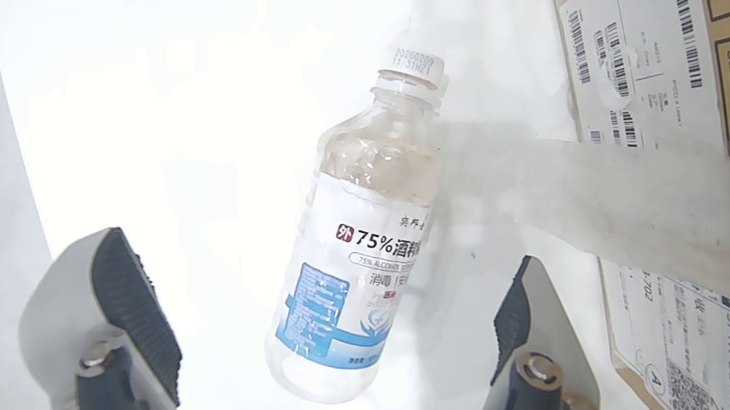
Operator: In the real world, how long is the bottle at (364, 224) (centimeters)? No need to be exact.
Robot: It's about 17 cm long.
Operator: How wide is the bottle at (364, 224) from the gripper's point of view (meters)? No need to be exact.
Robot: Around 0.06 m across.
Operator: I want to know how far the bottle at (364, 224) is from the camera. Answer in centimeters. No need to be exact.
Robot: The depth is 17 cm.
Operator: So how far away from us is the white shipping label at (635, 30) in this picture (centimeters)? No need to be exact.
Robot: The white shipping label at (635, 30) sits about 13 cm away.
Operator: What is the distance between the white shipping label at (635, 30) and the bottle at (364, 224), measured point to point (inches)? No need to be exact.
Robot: It's about 5 in.
